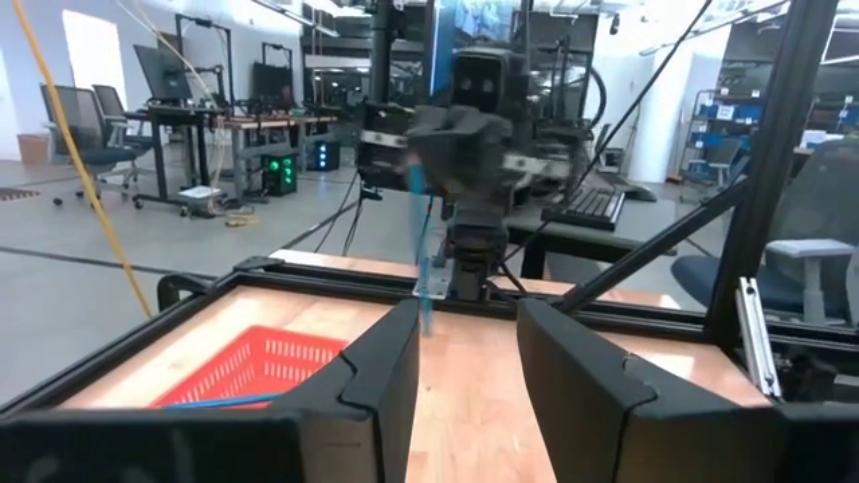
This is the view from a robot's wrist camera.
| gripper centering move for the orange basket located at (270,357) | Left by 182 mm; down by 212 mm |
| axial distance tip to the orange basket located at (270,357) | 291 mm |
